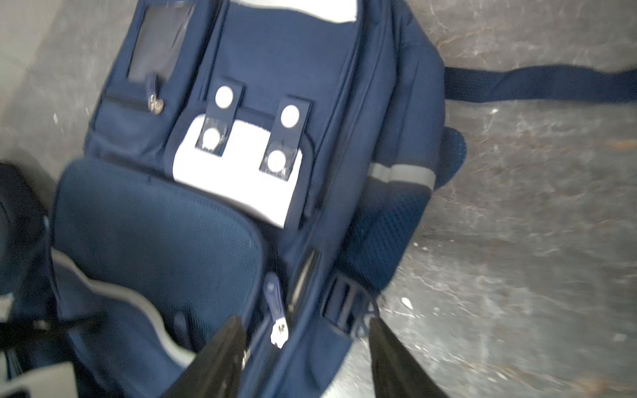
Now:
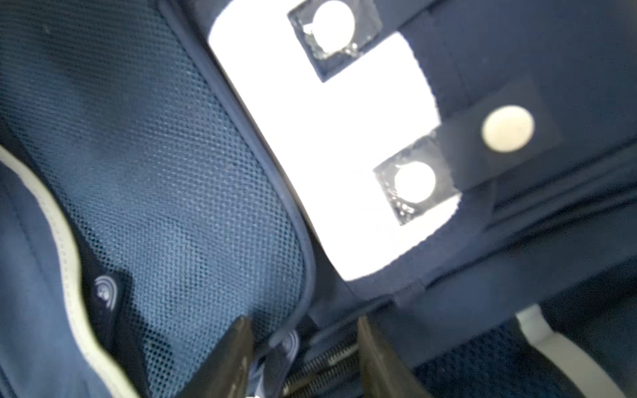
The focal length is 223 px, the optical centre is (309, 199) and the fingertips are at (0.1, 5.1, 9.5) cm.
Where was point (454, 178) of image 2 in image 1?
[289, 146]
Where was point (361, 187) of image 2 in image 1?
[260, 180]
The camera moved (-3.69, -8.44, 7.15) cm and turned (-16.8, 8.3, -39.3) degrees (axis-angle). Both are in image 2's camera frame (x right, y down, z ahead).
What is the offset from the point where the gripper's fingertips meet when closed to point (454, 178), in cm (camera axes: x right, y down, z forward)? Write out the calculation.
Same point in image 1: (289, 146)
Lens distortion: small
Corrected for the turn = (289, 146) rotated by (16.8, -8.3, 39.3) degrees = (321, 61)
Parallax in x = 321 - 454 = -133 px
Pixels from centre = 321 - 309 = 12 px
Depth = (focal length * move right - pixels from centre * move ahead) / parallax = (223 * (-3.69) - 12 * 7.15) / (-133) = (-822.87 - 85.8) / (-133) = -908.67 / (-133) = 6.8 cm
Right of the camera = (x - centre x) * depth / focal length = (454 - 309) * 6.8 / 223 = 4.4 cm
Down from the camera = (y - centre y) * depth / focal length = (178 - 199) * 6.8 / 223 = -0.6 cm
From the fingertips = (right, down, depth) - fingertips = (4.4, -0.6, 6.8) - (0.1, 5.1, 9.5) = (4.3, -5.7, -2.7) cm
Between the fingers? no
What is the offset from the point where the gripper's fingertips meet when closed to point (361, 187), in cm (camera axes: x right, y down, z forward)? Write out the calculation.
Same point in image 1: (260, 180)
Lens distortion: small
Corrected for the turn = (260, 180) rotated by (16.8, -8.3, 39.3) degrees = (271, 70)
Parallax in y = 70 - 187 = -117 px
Pixels from centre = 70 - 199 = -129 px
Depth = (focal length * move down - pixels from centre * move ahead) / parallax = (223 * (-8.44) - (-129) * 7.15) / (-117) = (-1882.12 - (-922.35)) / (-117) = -959.77 / (-117) = 8.2 cm
Right of the camera = (x - centre x) * depth / focal length = (361 - 309) * 8.2 / 223 = 1.9 cm
Down from the camera = (y - centre y) * depth / focal length = (187 - 199) * 8.2 / 223 = -0.4 cm
From the fingertips = (right, down, depth) - fingertips = (1.9, -0.4, 8.2) - (0.1, 5.1, 9.5) = (1.8, -5.5, -1.3) cm
Between the fingers? no
